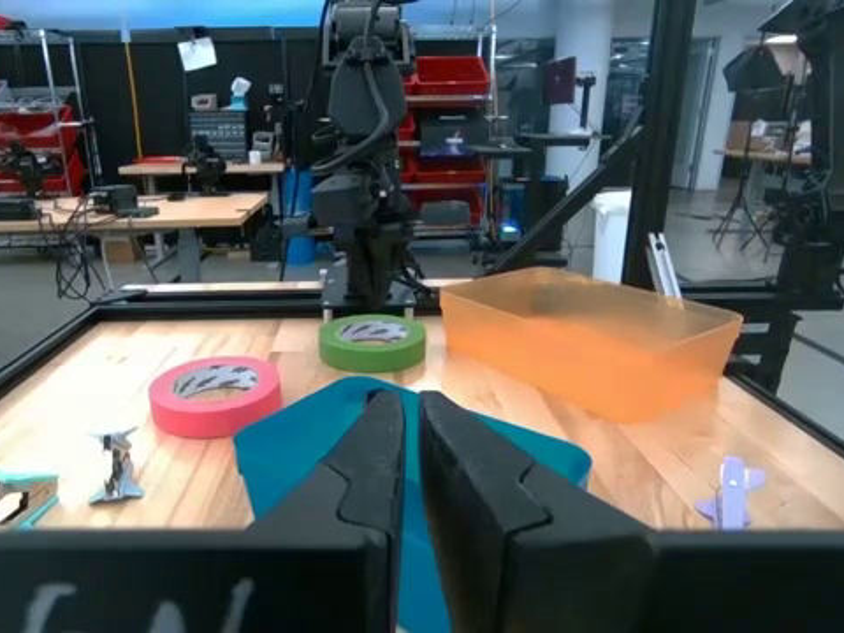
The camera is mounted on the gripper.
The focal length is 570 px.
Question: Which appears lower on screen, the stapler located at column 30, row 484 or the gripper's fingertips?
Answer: the stapler located at column 30, row 484

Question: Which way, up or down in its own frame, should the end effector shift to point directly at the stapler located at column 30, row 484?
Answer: down

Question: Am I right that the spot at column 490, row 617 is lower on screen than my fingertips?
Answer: yes

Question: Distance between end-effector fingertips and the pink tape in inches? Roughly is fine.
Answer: 16 inches

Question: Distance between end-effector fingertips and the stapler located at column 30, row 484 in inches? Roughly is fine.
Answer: 16 inches

